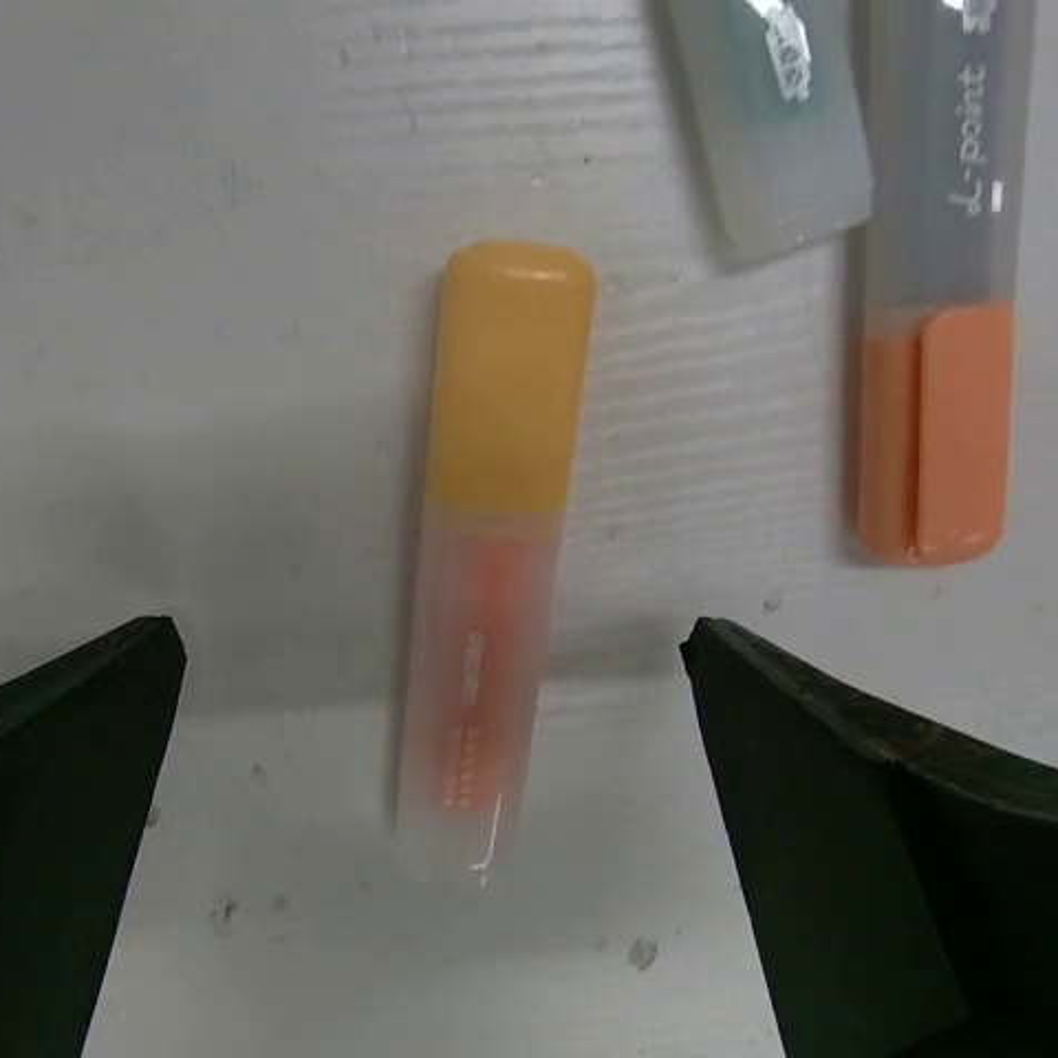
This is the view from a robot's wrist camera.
Question: width of the yellow-orange marker seen at <516, 298> (millimeters)? Format: JSON
Answer: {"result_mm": 23}

